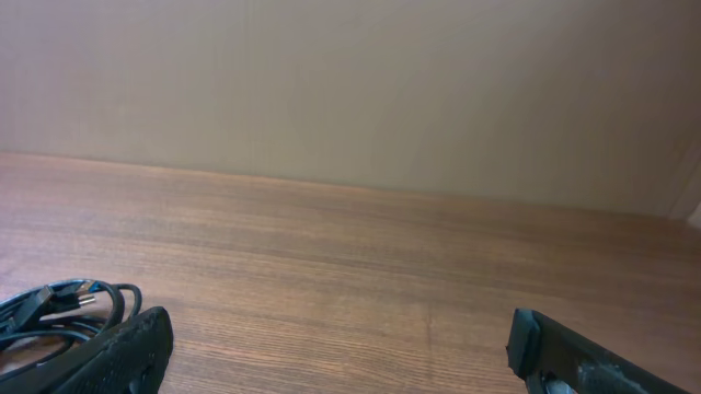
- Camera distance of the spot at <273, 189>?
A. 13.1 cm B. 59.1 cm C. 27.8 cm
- B
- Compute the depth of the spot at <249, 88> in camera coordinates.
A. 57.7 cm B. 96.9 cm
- A
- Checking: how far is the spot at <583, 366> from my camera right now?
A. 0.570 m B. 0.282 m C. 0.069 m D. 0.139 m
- C
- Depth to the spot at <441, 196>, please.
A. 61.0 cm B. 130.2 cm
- A
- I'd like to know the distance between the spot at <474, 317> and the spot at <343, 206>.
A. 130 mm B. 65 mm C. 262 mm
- C
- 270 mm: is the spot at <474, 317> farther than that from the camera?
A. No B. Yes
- B
